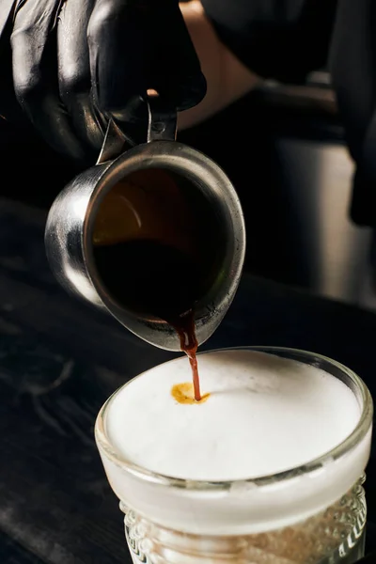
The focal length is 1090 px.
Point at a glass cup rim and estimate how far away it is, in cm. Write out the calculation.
Position in the image: (253, 480)
Opposite edges: (108, 458), (371, 409)
Span in the image = sqrt((371 - 108)^2 + (458 - 409)^2) = 268 px
Actual span: about 7.9 cm
Depth = focal length * actual span / span in the image = 1090 * 7.9 / 268 = 32.1 cm
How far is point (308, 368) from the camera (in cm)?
36.6
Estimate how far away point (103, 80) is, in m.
0.376
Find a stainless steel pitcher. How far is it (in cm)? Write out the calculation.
Position in the image: (90, 198)
Opposite edges: (111, 121), (175, 349)
Span in the image = sqrt((175 - 111)^2 + (349 - 121)^2) = 237 px
Actual span: about 7.9 cm
Depth = focal length * actual span / span in the image = 1090 * 7.9 / 237 = 36.3 cm
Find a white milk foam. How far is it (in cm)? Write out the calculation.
Position in the image: (231, 417)
Opposite edges: (105, 427), (359, 408)
Span in the image = sqrt((359 - 105)^2 + (427 - 408)^2) = 255 px
Actual span: about 7.9 cm
Depth = focal length * actual span / span in the image = 1090 * 7.9 / 255 = 33.8 cm
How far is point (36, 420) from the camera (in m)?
0.471
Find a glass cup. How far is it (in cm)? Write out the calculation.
Position in the image: (251, 505)
Opposite edges: (125, 522), (364, 478)
Span in the image = sqrt((364 - 125)^2 + (522 - 478)^2) = 243 px
Actual span: about 7.3 cm
Depth = focal length * actual span / span in the image = 1090 * 7.3 / 243 = 32.7 cm
